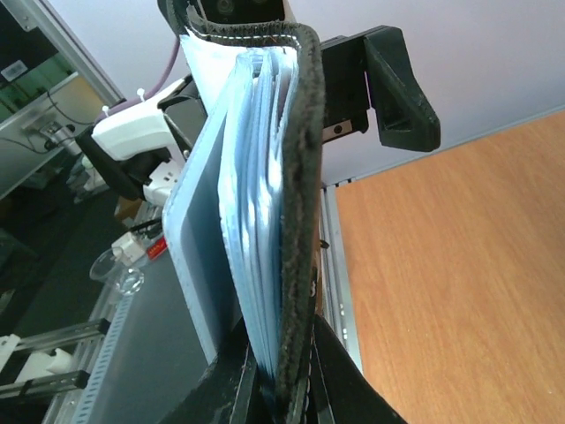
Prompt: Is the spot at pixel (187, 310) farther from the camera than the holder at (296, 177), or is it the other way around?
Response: The spot at pixel (187, 310).

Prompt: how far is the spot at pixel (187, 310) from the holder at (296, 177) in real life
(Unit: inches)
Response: 27.6in.

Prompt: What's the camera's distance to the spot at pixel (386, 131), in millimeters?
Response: 203mm.

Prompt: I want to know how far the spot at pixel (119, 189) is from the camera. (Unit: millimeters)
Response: 519mm.

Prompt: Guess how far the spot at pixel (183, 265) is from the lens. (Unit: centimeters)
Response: 6.5cm.

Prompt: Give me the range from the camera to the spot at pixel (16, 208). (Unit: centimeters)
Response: 377.9cm.

